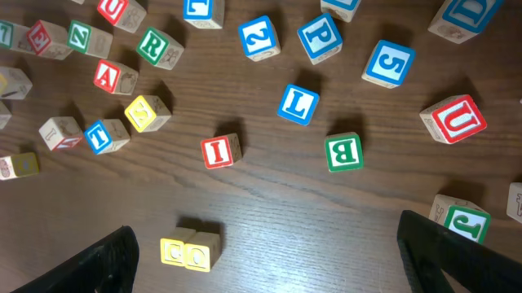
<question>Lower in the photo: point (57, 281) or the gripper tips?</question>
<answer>In the photo, point (57, 281) appears lower than the gripper tips.</answer>
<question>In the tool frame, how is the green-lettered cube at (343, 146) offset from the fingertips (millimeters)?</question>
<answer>You'd move 74 millimeters right, 26 millimeters down and 138 millimeters forward.</answer>
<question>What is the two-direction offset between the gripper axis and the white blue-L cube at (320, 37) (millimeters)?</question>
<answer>The sideways and vertical offset from the gripper's axis to the white blue-L cube at (320, 37) is 52 millimeters right and 62 millimeters up.</answer>
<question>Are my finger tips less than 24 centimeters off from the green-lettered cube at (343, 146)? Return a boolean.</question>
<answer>true</answer>
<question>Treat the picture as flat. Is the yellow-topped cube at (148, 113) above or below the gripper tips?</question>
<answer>The yellow-topped cube at (148, 113) appears above the gripper tips in the picture.</answer>
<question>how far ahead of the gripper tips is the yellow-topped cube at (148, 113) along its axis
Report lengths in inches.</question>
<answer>7.7 inches ahead.</answer>
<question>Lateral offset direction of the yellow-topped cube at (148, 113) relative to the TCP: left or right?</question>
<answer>Left, judging by the image.</answer>
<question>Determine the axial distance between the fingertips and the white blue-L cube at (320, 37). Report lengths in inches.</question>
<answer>6.8 inches ahead.</answer>
